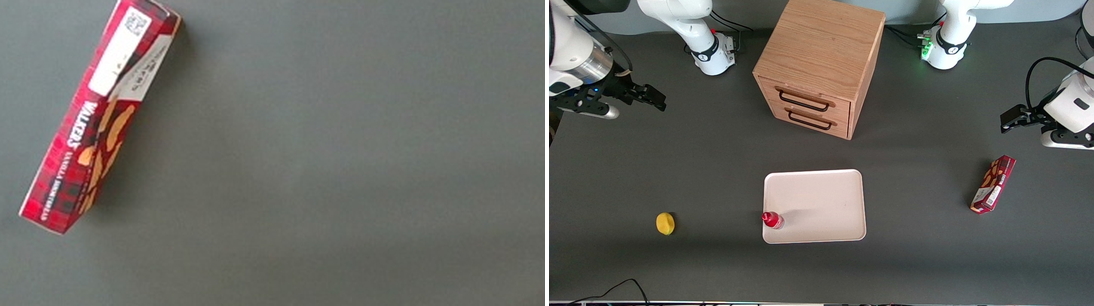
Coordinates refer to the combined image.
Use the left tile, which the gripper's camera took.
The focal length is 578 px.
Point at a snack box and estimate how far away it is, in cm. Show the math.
Pixel: (96, 126)
Endpoints: (46, 229), (153, 2)
Apparent size = sqrt((153 - 46)^2 + (229 - 2)^2) = 251 px
Actual size ≈ 21.1 cm
Distance = focal length * actual size / apparent size = 578 * 21.1 / 251 = 48.6 cm
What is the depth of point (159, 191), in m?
0.58
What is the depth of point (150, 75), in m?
0.52
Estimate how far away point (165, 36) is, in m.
0.49
